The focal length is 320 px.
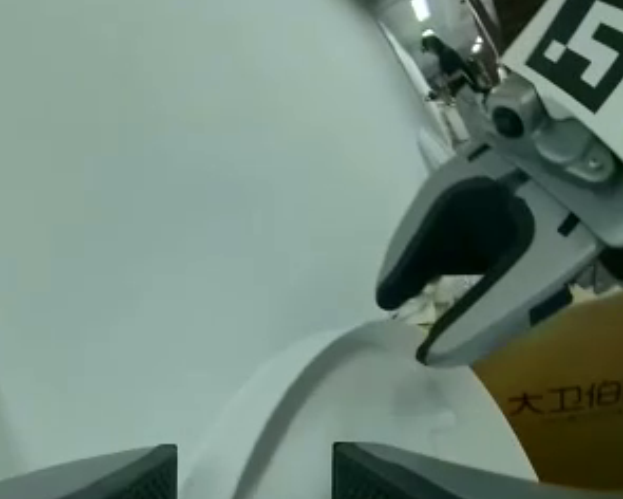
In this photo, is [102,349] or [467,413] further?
[467,413]

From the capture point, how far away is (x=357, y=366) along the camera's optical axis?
22.2cm

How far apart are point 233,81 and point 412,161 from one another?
1.281m

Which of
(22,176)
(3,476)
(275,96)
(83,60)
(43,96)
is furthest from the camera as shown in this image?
(275,96)

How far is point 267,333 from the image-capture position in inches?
15.72

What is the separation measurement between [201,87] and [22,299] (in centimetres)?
40.9

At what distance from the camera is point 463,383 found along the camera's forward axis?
0.927 ft

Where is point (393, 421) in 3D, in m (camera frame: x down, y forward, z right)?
(0.133, 0.230, 0.068)

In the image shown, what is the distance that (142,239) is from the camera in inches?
11.72

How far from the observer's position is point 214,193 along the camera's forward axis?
0.407 m

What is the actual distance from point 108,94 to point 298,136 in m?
0.412

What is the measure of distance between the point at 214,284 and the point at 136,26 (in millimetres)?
410

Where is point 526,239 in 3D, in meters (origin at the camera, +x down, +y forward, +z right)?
(-0.006, 0.139, 0.099)

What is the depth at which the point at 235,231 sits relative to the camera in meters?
0.417

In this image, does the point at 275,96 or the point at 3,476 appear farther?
the point at 275,96

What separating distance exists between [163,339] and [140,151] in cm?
21.7

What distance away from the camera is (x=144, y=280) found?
0.285m

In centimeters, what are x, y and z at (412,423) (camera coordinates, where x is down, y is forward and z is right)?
(14.4, 24.7, 9.0)

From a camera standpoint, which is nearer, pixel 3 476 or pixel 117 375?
pixel 3 476

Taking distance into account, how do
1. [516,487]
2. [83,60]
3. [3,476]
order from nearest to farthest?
[516,487] < [3,476] < [83,60]

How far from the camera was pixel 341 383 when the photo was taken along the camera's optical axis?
0.206 meters

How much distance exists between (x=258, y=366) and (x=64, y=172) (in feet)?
0.997

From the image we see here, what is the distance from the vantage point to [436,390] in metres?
0.276
